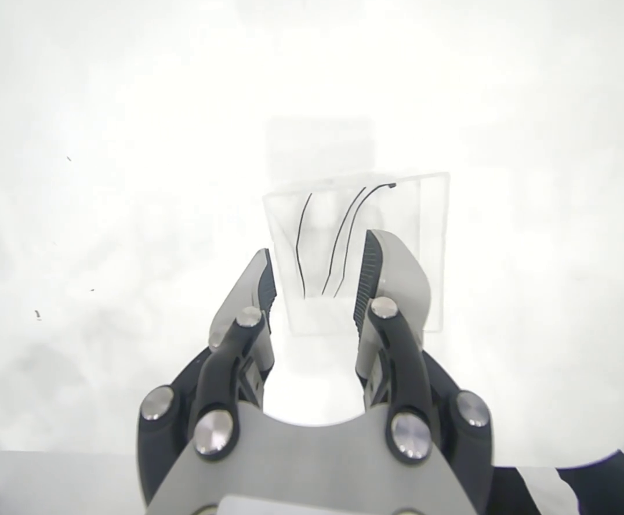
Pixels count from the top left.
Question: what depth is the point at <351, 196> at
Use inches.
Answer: 6.8 inches

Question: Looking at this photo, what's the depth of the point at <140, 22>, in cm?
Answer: 14.4 centimeters

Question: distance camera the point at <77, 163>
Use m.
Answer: 0.184 meters

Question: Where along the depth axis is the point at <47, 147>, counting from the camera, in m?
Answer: 0.182 meters

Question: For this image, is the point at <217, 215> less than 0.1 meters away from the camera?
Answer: Nope

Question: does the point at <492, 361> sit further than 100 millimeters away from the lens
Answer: Yep

